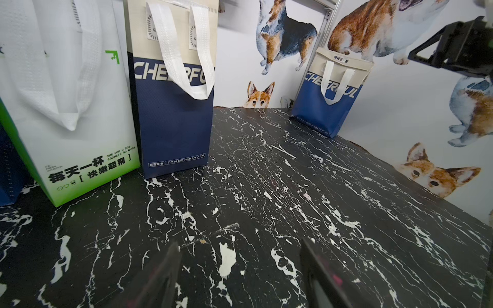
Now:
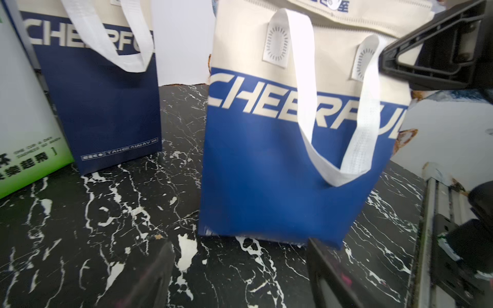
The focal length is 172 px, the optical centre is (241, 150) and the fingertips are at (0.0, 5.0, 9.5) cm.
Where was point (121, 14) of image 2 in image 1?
[195, 55]
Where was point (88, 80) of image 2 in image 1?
[165, 104]
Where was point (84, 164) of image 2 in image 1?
[149, 170]
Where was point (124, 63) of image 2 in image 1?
[193, 92]
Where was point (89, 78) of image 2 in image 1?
[165, 102]
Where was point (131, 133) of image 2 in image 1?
[186, 147]
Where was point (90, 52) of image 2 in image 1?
[170, 83]
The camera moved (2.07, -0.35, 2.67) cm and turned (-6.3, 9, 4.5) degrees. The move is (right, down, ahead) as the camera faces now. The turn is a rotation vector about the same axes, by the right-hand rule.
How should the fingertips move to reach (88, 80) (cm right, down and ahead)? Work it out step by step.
Match in image 1: (165, 104)
Lens distortion: small
With the camera's turn undone = (165, 104) rotated by (6.3, -9, -4.5) degrees = (122, 86)
Shift in x = 122 - 88 = 34 px
Pixels from centre = 122 - 241 = -119 px
Depth = (focal length · move right - pixels from centre · move ahead) / shift = (172 · 2.07 - (-119) · 2.67) / 34 = (356.04 - (-317.73)) / 34 = 673.77 / 34 = 19.8 cm
Right of the camera ≈ -17.5 cm
Down from the camera ≈ -7.5 cm
Offset = (right, down, depth) - fingertips = (-17.5, -7.5, 19.8) - (0.0, 5.0, 9.5) = (-17.5, -12.5, 10.3) cm
Between the fingers? no
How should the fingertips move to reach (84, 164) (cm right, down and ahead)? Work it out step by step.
Match in image 1: (149, 170)
Lens distortion: small
With the camera's turn undone = (149, 170) rotated by (6.3, -9, -4.5) degrees = (113, 161)
Shift in x = 113 - 84 = 29 px
Pixels from centre = 113 - 241 = -128 px
Depth = (focal length · move right - pixels from centre · move ahead) / shift = (172 · 2.07 - (-128) · 2.67) / 29 = (356.04 - (-341.76)) / 29 = 697.8 / 29 = 24.1 cm
Right of the camera = (x - centre x) · depth / focal length = (84 - 241) · 24.1 / 172 = -22.0 cm
Down from the camera = (y - centre y) · depth / focal length = (164 - 150) · 24.1 / 172 = 2.0 cm
Offset = (right, down, depth) - fingertips = (-22.0, 2.0, 24.1) - (0.0, 5.0, 9.5) = (-22.0, -3.0, 14.6) cm
Between the fingers? no
